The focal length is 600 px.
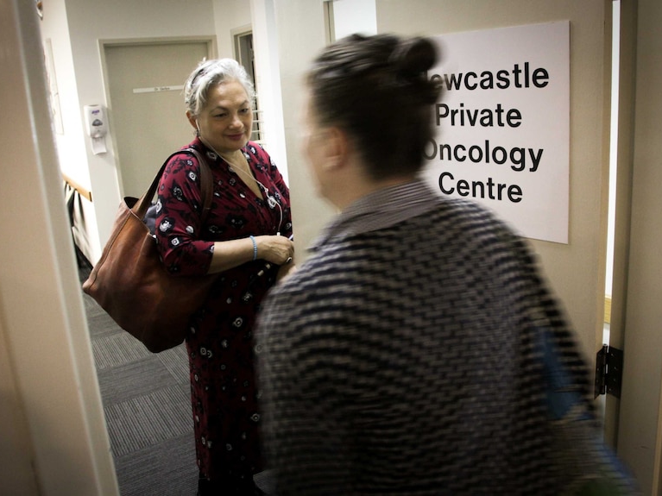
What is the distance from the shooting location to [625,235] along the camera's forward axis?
1406 millimetres

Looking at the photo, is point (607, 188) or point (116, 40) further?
point (116, 40)

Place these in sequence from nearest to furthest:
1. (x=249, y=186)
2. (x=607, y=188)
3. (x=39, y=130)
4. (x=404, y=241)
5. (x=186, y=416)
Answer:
(x=39, y=130)
(x=404, y=241)
(x=607, y=188)
(x=249, y=186)
(x=186, y=416)

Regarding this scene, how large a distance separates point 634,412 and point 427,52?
1143 millimetres

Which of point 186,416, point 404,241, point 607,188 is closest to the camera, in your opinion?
point 404,241

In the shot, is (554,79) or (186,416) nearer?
(554,79)

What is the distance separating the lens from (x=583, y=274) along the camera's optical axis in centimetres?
144

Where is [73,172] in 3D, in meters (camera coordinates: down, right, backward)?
(-0.70, -2.41, -5.61)

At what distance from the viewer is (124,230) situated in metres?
1.84

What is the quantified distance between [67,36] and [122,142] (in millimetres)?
910

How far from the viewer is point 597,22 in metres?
1.27

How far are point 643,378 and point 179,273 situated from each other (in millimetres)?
1269

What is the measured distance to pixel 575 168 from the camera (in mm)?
1395

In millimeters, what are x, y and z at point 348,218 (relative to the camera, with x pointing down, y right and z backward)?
(-38, 23, -780)

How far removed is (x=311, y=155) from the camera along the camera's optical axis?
0.87 metres

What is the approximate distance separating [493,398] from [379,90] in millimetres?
436

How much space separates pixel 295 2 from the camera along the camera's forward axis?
6.15 ft

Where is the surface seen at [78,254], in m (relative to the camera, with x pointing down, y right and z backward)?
(0.06, -2.60, -6.15)

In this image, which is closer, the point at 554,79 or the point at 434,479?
the point at 434,479

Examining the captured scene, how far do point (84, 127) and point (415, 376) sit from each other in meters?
4.68

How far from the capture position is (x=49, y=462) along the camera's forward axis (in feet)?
1.31

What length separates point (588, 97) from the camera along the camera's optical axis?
4.37 feet

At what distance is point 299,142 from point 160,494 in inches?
77.0
